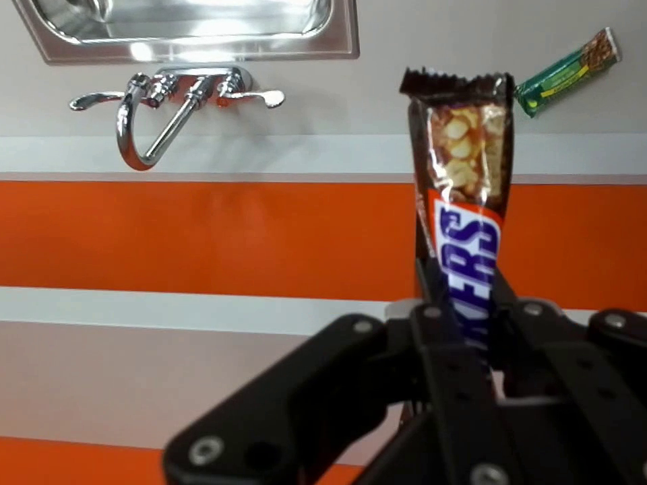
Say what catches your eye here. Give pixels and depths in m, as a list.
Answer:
- shelf (98, 364): 0.342 m

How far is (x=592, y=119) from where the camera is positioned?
27.27 inches

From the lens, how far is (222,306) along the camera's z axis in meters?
0.302

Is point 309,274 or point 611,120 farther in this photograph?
point 611,120

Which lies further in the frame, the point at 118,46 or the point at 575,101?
the point at 118,46

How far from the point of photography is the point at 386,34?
0.663 m

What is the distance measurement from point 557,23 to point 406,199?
29.9 centimetres

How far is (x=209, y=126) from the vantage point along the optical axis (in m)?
0.818

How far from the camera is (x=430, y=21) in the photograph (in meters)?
0.640

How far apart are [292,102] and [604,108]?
0.461 metres

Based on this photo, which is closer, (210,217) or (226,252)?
(226,252)

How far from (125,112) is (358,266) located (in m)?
0.316

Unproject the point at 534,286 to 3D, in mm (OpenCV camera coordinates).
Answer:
(252, 53, 568)

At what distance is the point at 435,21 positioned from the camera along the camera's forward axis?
63.9cm

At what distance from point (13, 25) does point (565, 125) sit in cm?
82.6

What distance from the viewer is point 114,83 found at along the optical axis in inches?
31.26

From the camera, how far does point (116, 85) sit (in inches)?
31.31

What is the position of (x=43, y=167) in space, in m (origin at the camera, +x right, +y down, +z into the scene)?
(-0.445, -0.120, 0.828)
